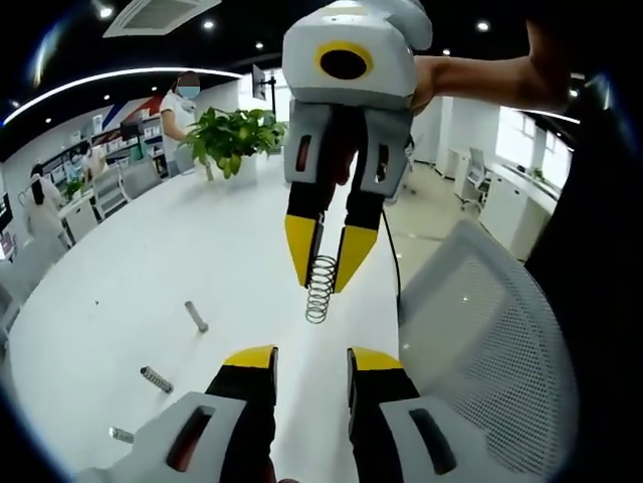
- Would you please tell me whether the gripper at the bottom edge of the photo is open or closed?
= The gripper at the bottom edge is open.
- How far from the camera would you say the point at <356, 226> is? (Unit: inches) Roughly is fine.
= 5
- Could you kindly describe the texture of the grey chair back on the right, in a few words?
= Mesh with many small holes
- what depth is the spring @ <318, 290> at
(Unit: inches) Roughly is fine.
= 6
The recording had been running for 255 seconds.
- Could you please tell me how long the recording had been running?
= The recording had been running for 255 seconds.
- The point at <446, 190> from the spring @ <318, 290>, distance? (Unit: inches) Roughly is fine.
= 158
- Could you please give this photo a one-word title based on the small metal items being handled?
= Springs
